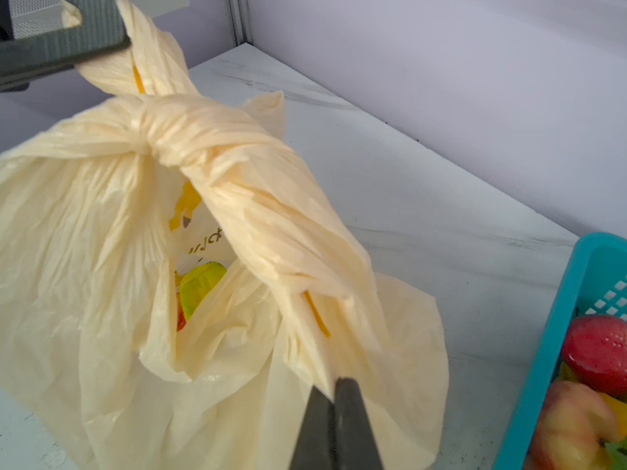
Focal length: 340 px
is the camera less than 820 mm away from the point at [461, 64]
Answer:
yes
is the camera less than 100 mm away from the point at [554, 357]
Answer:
no
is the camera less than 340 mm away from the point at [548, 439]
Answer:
yes
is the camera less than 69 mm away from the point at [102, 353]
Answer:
no
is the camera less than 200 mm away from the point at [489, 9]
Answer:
no
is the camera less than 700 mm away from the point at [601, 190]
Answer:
yes
